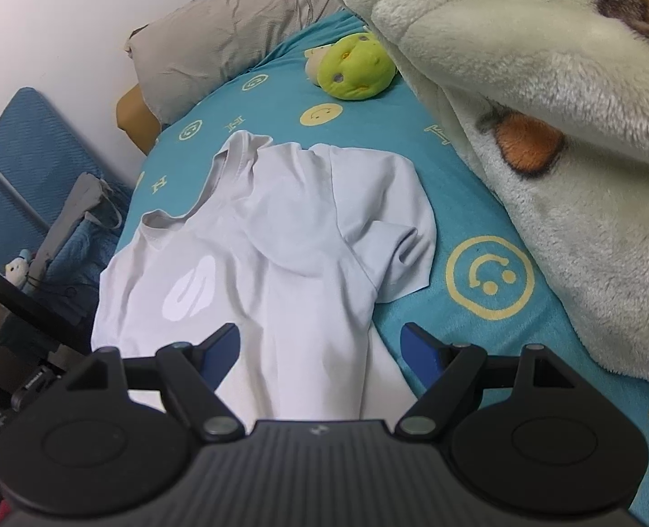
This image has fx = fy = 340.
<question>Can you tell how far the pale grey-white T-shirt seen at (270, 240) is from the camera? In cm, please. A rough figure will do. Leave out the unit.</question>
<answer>32</answer>
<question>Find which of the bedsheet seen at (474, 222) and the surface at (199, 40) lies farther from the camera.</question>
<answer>surface at (199, 40)</answer>
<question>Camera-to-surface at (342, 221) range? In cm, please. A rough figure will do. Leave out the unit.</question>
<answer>29</answer>
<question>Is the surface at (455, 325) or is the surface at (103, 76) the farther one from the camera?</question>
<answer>surface at (103, 76)</answer>
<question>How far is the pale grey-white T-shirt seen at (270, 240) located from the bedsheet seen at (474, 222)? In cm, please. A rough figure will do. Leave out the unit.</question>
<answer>19</answer>
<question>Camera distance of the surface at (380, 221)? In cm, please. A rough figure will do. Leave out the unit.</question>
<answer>27</answer>
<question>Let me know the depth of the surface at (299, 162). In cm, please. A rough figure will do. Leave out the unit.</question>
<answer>36</answer>
